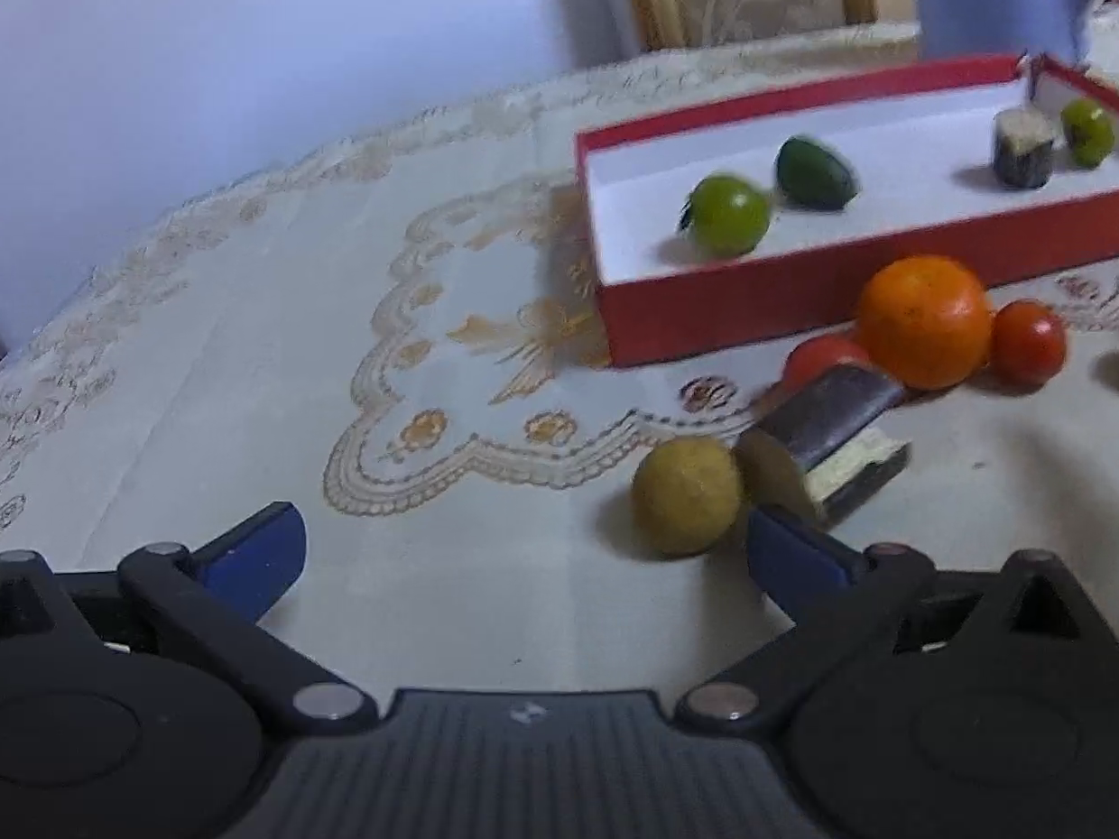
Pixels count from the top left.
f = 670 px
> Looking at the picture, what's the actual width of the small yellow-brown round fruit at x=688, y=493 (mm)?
27 millimeters
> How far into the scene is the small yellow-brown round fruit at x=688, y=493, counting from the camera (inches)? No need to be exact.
6 inches
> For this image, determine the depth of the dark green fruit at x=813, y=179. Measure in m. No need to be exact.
0.28 meters
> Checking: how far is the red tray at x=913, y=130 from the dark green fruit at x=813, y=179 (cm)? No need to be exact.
12 centimeters
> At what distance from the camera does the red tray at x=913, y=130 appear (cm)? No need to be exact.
33 centimeters
